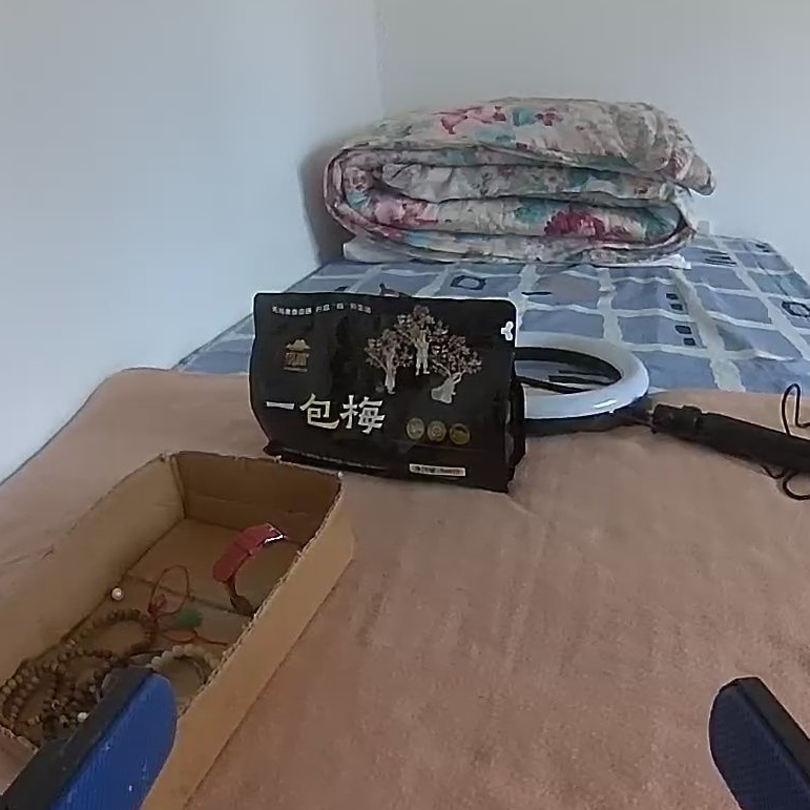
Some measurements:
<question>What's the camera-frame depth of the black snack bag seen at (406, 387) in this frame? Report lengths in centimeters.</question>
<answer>51.9 centimeters</answer>
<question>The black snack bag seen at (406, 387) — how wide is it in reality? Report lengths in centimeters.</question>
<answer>14.7 centimeters</answer>
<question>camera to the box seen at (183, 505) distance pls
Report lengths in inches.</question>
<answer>19.7 inches</answer>
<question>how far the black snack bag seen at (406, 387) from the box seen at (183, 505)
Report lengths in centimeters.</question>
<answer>20.6 centimeters</answer>
